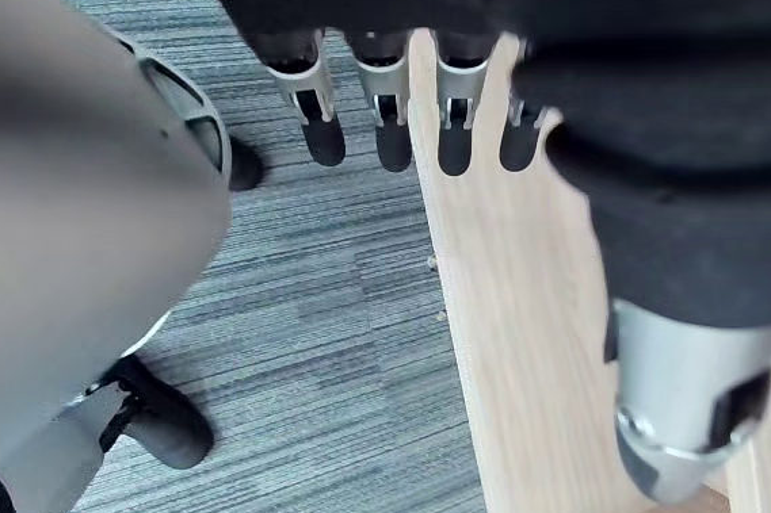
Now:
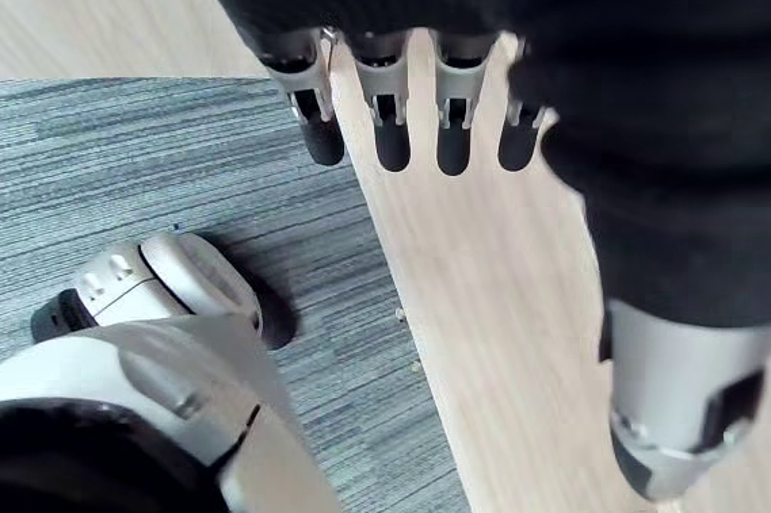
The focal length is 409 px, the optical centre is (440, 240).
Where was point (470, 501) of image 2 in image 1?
[478, 455]
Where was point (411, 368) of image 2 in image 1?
[436, 317]
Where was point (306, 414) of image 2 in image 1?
[329, 345]
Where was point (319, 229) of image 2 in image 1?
[361, 165]
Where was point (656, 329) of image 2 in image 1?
on the gripper
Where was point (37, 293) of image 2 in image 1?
hidden
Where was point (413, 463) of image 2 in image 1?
[426, 410]
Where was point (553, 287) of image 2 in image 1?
[591, 255]
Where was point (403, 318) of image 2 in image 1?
[434, 267]
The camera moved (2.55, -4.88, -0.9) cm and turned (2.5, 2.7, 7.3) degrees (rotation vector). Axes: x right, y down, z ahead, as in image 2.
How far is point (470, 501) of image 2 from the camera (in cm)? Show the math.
In image 1: (478, 455)
Lens distortion: small
Without the rotation = (478, 455) rotated by (-2.5, -2.7, -7.3) degrees = (488, 472)
Parallax in y = 472 - 501 = -29 px
Pixels from centre = 472 - 240 = 232 px
Depth = (focal length · move down - pixels from centre · move ahead) / parallax = (409 · (-4.88) - 232 · (-0.9)) / (-29) = (-1995.92 - (-208.8)) / (-29) = -1787.12 / (-29) = 61.6 cm
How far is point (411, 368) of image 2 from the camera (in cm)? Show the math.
In image 1: (436, 317)
Lens distortion: small
Without the rotation = (436, 317) rotated by (-2.5, -2.7, -7.3) degrees = (428, 337)
Parallax in y = 337 - 368 = -31 px
Pixels from centre = 337 - 240 = 97 px
Depth = (focal length · move down - pixels from centre · move ahead) / parallax = (409 · (-4.88) - 97 · (-0.9)) / (-31) = (-1995.92 - (-87.3)) / (-31) = -1908.62 / (-31) = 61.6 cm
